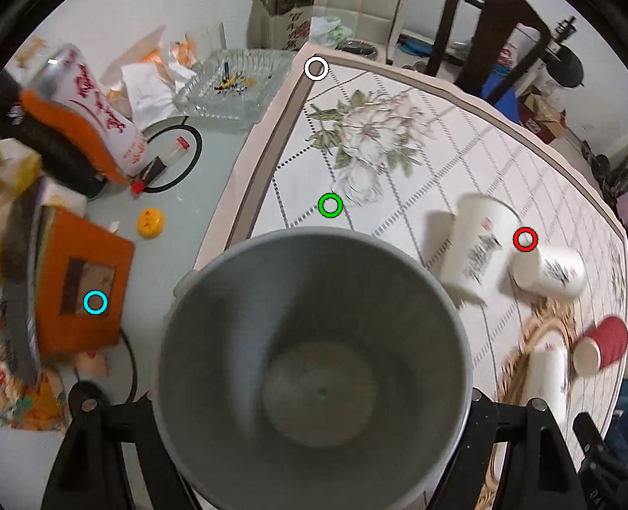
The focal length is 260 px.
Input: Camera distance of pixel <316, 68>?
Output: 31.4 cm.
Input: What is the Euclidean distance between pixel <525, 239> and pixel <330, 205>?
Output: 27.6 cm.
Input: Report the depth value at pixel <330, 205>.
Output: 26.4 cm.
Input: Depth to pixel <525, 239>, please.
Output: 26.9 cm.
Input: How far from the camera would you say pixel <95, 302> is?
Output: 16.8 cm.
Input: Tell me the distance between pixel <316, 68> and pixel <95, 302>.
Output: 40.4 cm.
